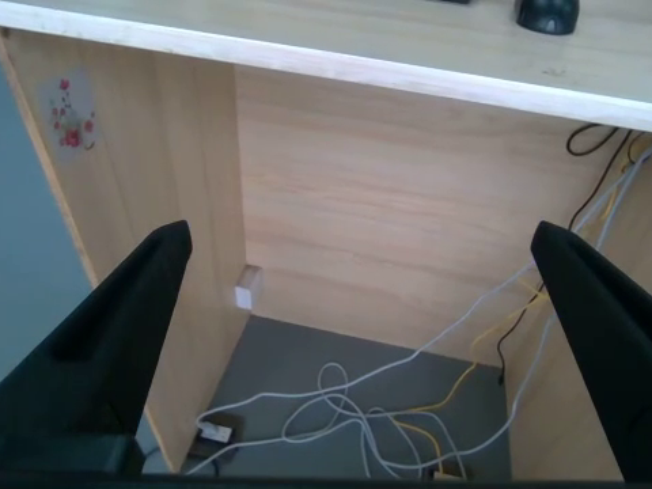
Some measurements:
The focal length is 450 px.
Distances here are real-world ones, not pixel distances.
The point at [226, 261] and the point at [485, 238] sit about 57.1 centimeters from each other.
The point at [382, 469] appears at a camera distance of 104.1 centimeters.
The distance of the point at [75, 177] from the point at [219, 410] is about 79.3 centimeters.
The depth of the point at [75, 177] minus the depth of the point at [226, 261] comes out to -53.3 centimeters.
